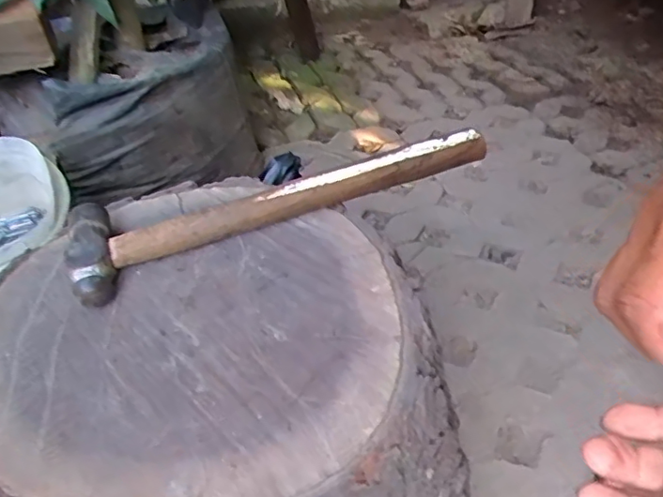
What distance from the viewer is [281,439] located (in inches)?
10.89

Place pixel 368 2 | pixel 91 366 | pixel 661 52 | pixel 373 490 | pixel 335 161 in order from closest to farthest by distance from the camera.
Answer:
pixel 373 490
pixel 91 366
pixel 335 161
pixel 661 52
pixel 368 2

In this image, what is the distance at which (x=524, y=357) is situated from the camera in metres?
0.758

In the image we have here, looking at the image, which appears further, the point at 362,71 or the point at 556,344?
the point at 362,71

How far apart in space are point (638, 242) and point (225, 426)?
214 millimetres

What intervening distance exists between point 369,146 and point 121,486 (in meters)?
0.995

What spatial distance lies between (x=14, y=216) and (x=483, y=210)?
708mm

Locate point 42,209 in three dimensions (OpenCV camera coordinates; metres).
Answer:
(-0.280, -0.038, 0.565)

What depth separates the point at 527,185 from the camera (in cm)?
104.0

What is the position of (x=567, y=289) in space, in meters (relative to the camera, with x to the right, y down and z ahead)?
(0.346, 0.060, 0.854)

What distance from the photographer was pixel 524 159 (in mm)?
1115

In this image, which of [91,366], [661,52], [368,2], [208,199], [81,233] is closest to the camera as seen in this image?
[91,366]

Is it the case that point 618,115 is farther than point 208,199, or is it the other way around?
point 618,115

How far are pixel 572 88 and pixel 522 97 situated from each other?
11.9 centimetres

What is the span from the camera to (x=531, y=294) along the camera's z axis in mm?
842

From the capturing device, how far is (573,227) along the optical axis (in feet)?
3.151

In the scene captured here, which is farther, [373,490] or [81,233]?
[81,233]

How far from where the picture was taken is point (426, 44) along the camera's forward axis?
63.04 inches

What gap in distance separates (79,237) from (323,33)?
1.500 metres

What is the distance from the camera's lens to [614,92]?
1289mm

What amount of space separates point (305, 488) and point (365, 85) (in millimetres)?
1253

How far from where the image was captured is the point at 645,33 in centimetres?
154.4

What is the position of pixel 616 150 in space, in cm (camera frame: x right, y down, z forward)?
(55.2, -19.0, 113.0)
